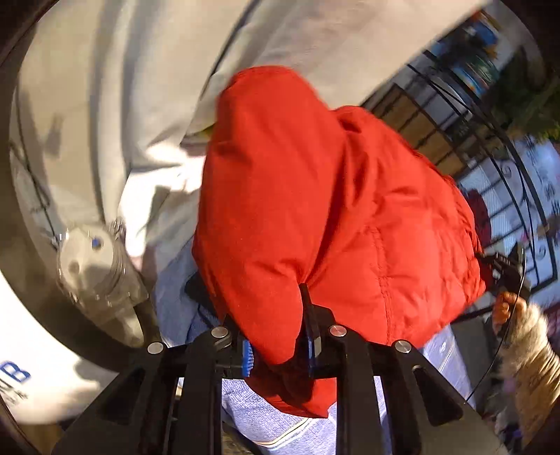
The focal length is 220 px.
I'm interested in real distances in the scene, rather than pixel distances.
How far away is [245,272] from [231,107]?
0.288 ft

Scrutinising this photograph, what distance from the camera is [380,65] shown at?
0.193m

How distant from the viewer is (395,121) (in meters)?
0.844

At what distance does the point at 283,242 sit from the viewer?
9.2 cm

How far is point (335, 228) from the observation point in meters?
0.123

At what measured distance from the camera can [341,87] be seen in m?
0.232

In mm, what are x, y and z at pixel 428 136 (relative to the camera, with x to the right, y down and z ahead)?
(693, -465, 745)

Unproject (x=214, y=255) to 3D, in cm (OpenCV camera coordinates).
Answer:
(-2.9, 0.8, 9.1)

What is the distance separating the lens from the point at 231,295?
3.37 inches

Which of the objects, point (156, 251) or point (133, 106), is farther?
point (156, 251)

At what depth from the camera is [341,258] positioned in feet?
0.410

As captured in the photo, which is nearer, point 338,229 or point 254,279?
point 254,279

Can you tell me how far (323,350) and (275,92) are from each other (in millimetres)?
134

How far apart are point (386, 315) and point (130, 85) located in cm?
34.4

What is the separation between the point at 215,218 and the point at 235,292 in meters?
0.034

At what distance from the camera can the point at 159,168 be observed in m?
0.309

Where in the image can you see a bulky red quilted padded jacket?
(315, 210)

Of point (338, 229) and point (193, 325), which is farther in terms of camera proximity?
point (193, 325)
